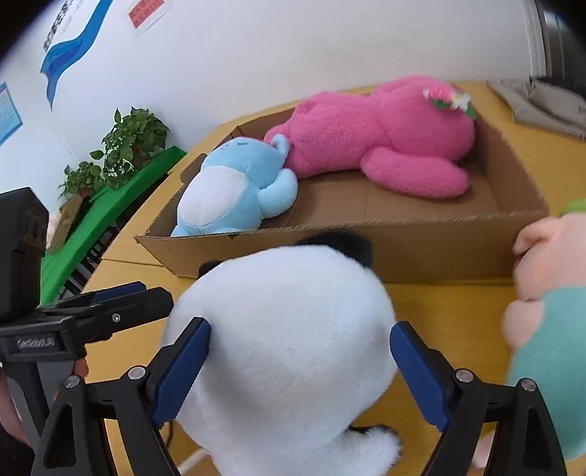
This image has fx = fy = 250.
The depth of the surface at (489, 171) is 242 millimetres.
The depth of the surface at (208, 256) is 261 millimetres.
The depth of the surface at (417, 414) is 136 millimetres.
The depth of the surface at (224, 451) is 96 millimetres.
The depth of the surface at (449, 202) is 256 millimetres.
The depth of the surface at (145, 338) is 288 millimetres.
